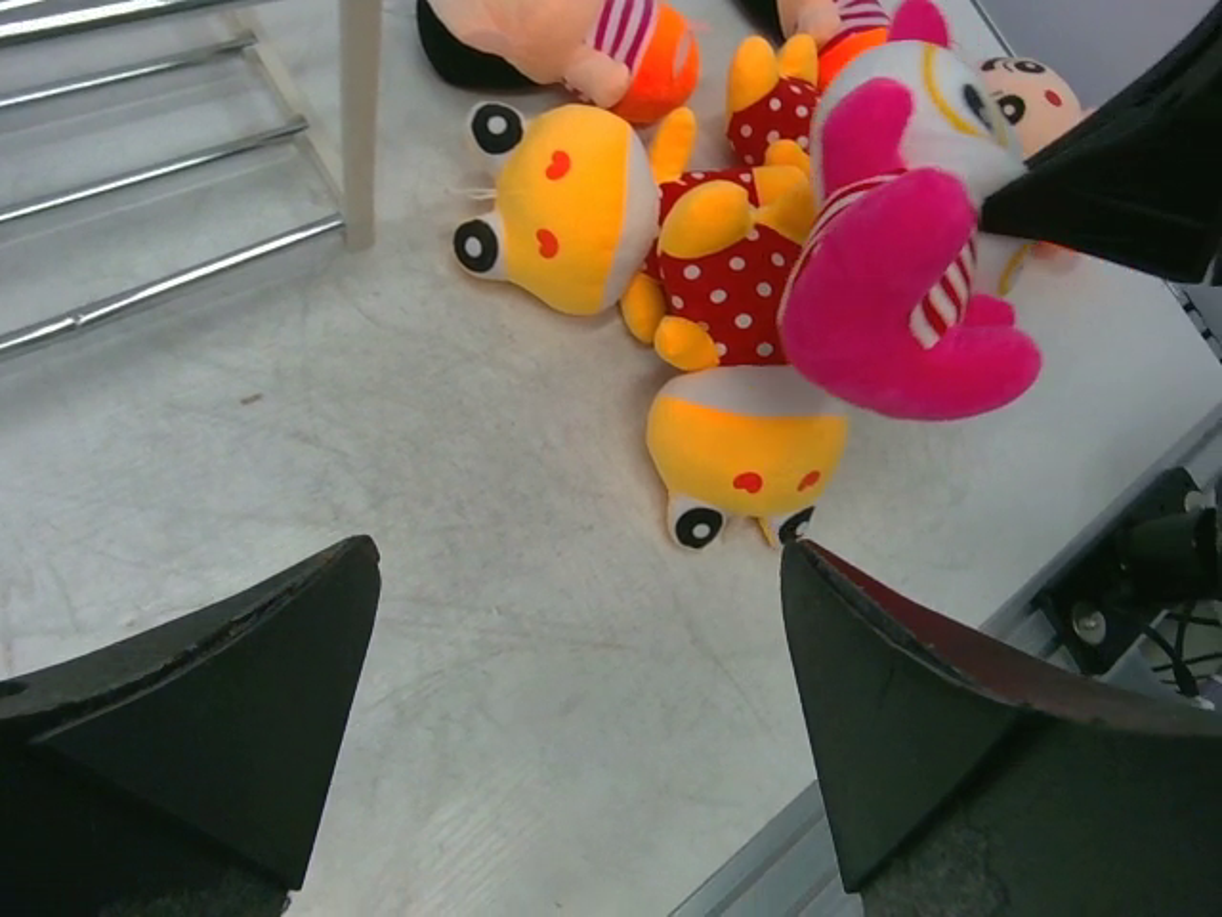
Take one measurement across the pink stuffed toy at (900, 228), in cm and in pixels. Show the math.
True span ≈ 15.2 cm
Endpoints: (886, 44), (916, 419)
Span in pixels = √((916 − 886)² + (419 − 44)²) = 376 px
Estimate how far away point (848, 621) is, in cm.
10.7
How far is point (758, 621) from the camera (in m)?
0.451
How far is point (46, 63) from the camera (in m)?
0.399
